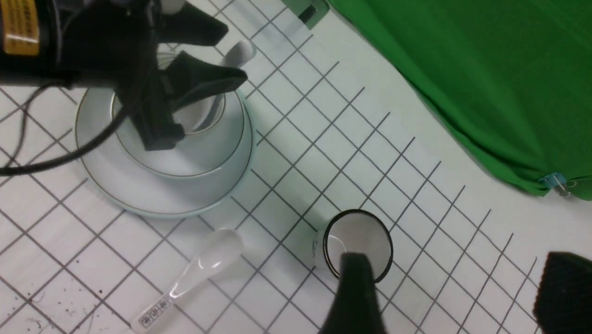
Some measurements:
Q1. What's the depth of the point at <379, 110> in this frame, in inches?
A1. 22.1 inches

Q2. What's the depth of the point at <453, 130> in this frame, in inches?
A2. 23.3 inches

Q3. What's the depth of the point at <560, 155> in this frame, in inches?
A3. 21.4 inches

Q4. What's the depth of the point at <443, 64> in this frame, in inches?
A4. 21.7 inches

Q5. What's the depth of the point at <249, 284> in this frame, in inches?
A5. 17.7 inches

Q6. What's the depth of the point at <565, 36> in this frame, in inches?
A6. 17.4 inches

